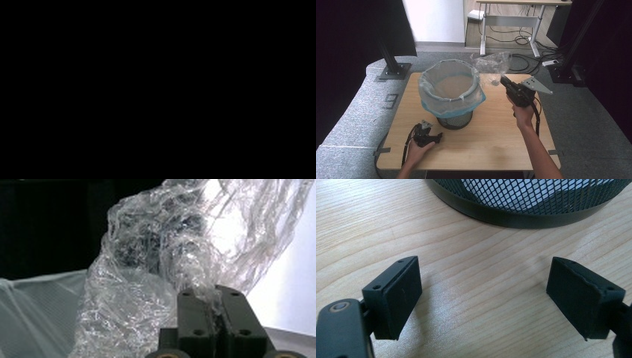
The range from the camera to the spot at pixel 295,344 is 1.71 metres.
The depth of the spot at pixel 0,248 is 1.21 metres.
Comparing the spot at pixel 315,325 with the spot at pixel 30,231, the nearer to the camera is the spot at pixel 30,231.
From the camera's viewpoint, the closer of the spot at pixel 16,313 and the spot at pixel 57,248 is the spot at pixel 16,313.
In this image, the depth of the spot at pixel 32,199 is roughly 1.30 metres.
